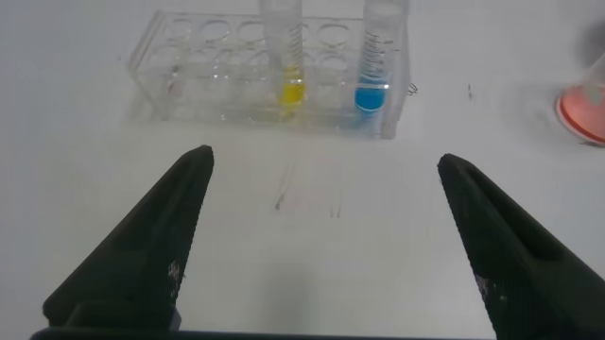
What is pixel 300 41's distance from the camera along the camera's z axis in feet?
0.782

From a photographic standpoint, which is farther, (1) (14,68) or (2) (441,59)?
(1) (14,68)

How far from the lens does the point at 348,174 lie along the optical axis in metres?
0.285

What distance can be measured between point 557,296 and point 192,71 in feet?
1.124

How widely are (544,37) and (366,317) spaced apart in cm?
38.2

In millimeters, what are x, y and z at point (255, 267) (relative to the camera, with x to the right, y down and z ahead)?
(-36, 77, 250)

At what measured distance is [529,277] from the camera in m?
0.071

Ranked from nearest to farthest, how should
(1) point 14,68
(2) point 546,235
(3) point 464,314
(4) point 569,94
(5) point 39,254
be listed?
1. (2) point 546,235
2. (3) point 464,314
3. (5) point 39,254
4. (4) point 569,94
5. (1) point 14,68

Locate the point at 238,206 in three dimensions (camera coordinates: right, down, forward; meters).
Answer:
(-0.055, 0.030, 0.277)

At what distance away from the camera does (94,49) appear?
39.6 centimetres

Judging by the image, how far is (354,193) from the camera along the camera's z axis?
0.276 m

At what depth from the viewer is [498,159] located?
284 mm

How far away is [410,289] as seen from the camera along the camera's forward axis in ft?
0.771

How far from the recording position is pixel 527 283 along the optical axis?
0.234 ft

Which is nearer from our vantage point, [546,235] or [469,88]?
[546,235]

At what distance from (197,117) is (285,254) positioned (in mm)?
177
